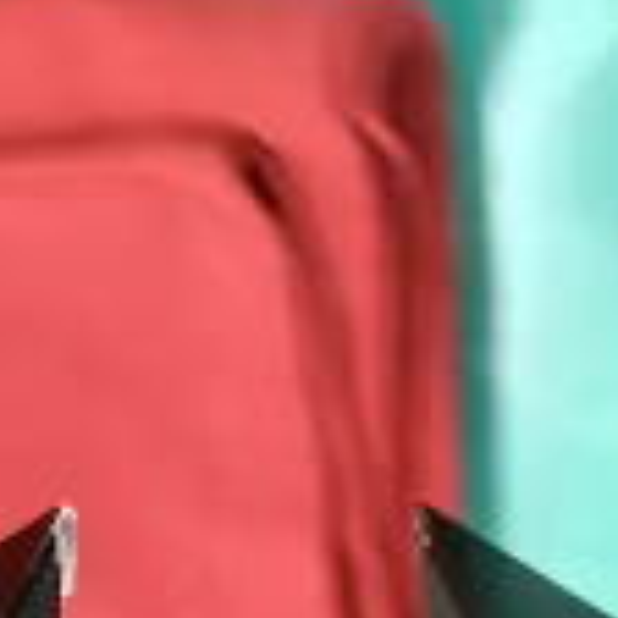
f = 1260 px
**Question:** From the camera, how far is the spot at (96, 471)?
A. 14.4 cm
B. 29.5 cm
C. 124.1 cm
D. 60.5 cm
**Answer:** B

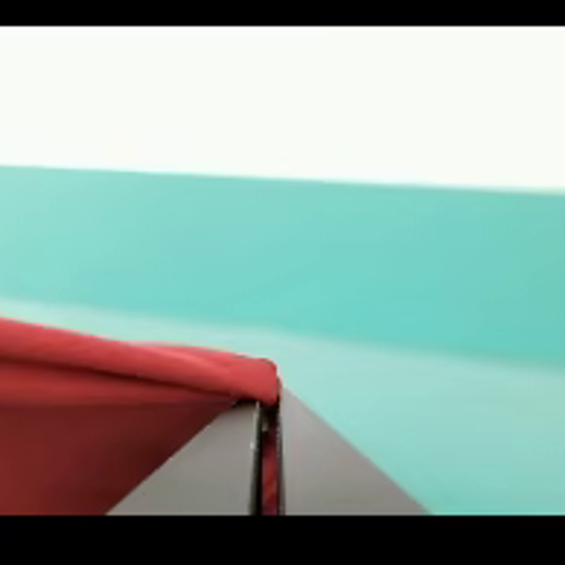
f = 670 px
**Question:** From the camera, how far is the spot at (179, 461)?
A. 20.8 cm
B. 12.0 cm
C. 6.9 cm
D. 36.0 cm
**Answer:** B

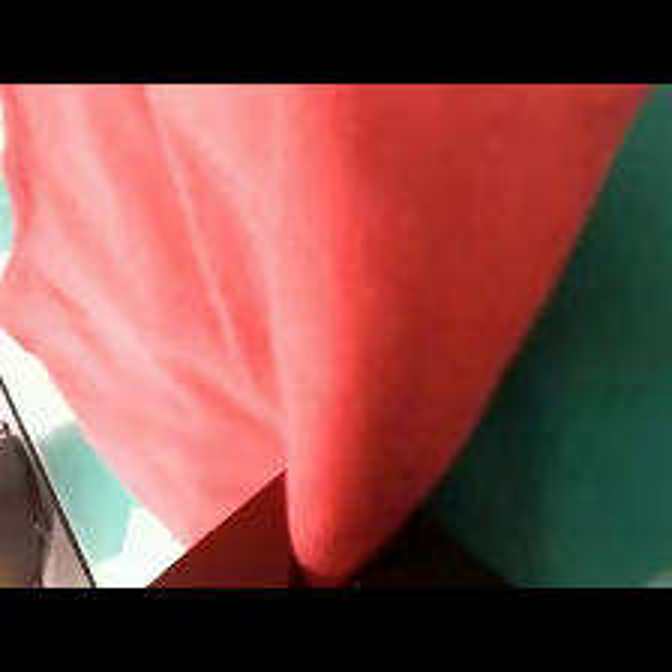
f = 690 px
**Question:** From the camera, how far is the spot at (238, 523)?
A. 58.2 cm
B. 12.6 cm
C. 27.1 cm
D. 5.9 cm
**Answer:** B

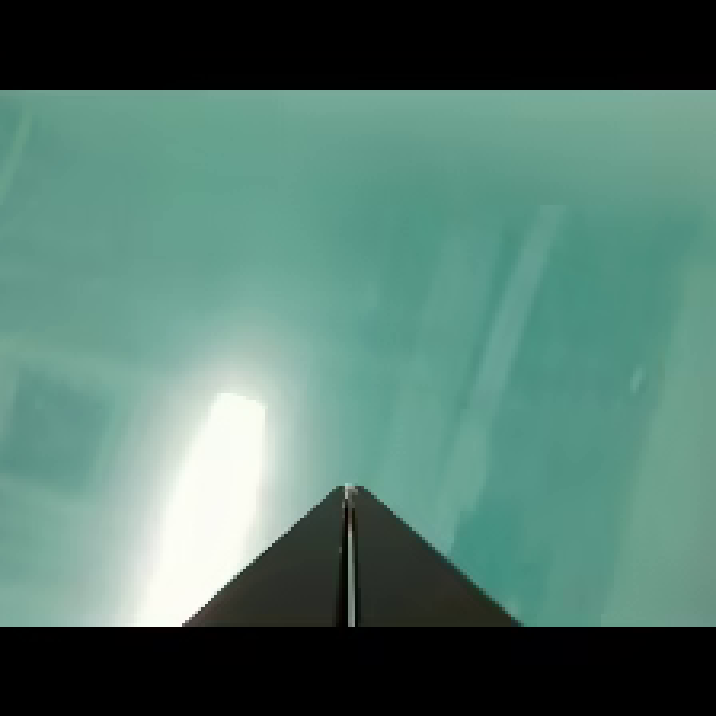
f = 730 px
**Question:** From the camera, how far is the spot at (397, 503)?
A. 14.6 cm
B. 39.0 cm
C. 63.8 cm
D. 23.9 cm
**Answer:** B

